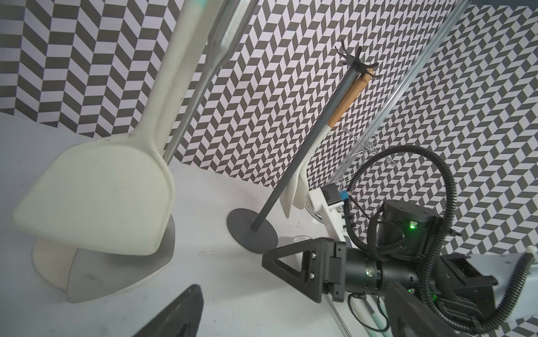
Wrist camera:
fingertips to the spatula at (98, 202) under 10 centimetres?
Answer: No
